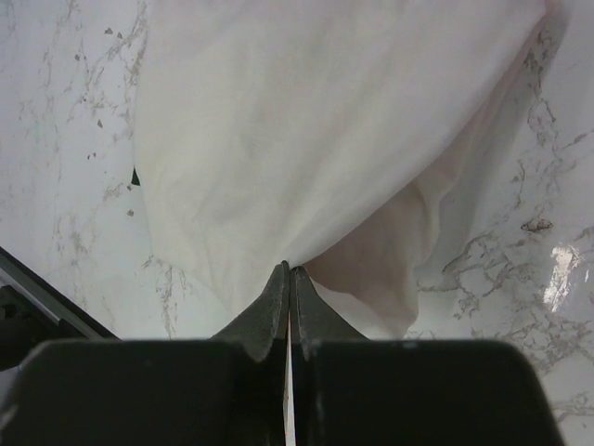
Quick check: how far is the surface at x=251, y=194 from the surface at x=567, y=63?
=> 17.5 cm.
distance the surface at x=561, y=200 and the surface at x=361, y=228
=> 9.8 cm.
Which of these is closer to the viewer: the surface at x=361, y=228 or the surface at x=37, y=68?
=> The surface at x=361, y=228.
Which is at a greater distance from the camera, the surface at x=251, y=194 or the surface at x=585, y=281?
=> The surface at x=251, y=194.
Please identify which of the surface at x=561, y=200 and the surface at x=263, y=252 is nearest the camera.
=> The surface at x=561, y=200.
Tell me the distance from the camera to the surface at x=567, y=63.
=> 17.1 cm.
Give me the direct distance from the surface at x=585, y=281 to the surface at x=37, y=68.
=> 57.4 cm.
